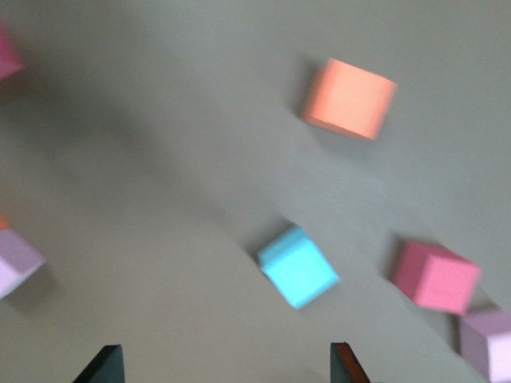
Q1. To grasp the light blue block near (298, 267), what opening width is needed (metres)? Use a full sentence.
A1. For the light blue block near (298, 267), the width is 0.063 meters.

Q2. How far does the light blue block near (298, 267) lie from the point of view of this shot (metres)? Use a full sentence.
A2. The distance from the camera to the light blue block near (298, 267) is 0.386 meters.

